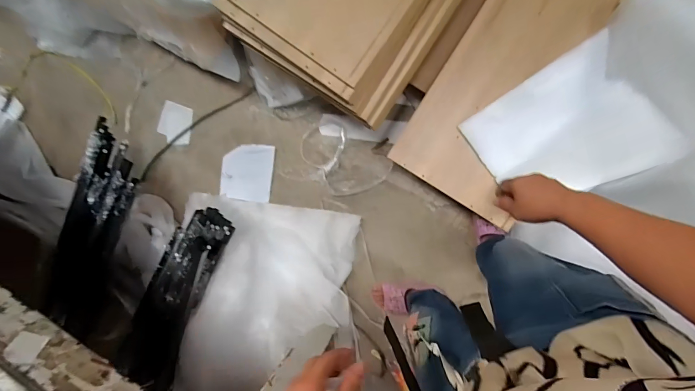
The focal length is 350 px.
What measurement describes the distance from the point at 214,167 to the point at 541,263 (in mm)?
1088

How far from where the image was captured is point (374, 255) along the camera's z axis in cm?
122.1

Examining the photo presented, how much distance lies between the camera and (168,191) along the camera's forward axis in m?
1.281

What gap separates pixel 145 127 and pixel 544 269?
4.533 ft

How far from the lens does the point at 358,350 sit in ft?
3.988

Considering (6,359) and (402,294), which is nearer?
(6,359)

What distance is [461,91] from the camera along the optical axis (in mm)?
986

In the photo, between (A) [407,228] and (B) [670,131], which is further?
(A) [407,228]

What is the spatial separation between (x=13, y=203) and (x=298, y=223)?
1.031m

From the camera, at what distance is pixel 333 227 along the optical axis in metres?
1.209

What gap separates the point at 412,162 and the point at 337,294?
0.466 m

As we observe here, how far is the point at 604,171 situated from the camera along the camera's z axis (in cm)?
83.3

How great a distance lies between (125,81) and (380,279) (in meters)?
1.212

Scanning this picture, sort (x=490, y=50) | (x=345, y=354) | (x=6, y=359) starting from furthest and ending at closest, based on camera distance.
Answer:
(x=490, y=50), (x=6, y=359), (x=345, y=354)

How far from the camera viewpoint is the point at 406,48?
86.2 cm

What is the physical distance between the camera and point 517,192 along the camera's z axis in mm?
489

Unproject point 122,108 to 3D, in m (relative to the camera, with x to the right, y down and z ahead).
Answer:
(-0.872, -0.338, 1.352)

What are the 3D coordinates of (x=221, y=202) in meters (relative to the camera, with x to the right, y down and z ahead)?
(-0.457, 0.026, 1.271)

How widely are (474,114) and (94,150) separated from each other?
1.202 metres

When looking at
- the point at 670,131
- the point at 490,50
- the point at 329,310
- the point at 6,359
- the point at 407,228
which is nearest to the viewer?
the point at 6,359

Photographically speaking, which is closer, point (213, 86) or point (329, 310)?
point (329, 310)

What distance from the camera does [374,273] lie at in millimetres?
1224

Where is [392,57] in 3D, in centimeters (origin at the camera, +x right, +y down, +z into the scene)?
(10.9, -33.2, 83.9)
